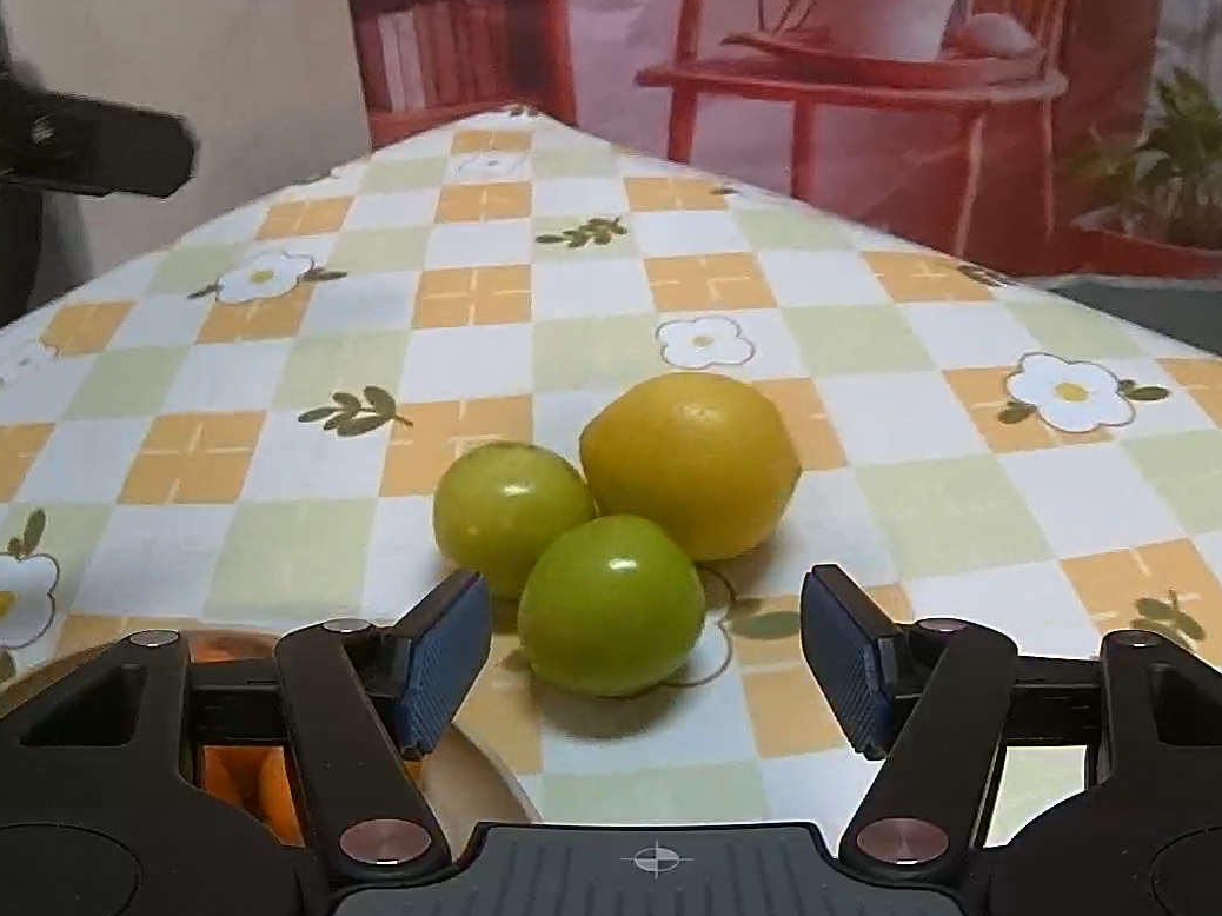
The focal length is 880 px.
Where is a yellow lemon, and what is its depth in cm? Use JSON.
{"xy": [696, 456], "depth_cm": 24.0}
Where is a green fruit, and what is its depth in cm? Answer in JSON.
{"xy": [611, 615], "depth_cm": 20.9}
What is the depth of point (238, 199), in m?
1.17
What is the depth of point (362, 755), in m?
0.07
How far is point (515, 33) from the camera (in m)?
0.79
